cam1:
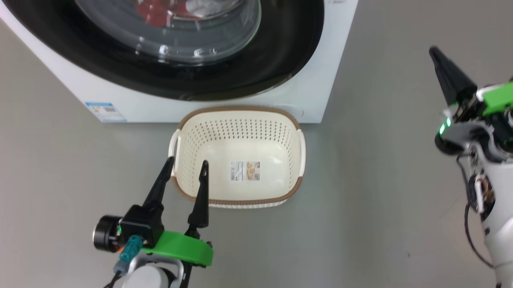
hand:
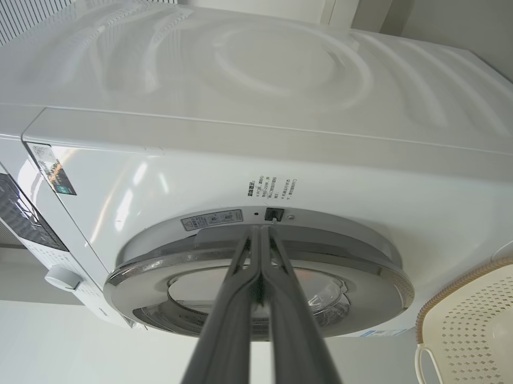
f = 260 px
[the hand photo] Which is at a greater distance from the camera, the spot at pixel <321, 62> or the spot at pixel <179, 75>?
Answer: spot at pixel <321, 62>
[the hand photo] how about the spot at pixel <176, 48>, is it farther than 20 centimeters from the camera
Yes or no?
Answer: yes
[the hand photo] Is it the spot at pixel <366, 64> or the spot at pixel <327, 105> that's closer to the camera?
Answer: spot at pixel <327, 105>
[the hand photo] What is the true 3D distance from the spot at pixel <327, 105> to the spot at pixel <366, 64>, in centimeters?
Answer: 12.2
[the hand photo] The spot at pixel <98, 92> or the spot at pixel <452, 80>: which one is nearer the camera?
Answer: spot at pixel <98, 92>
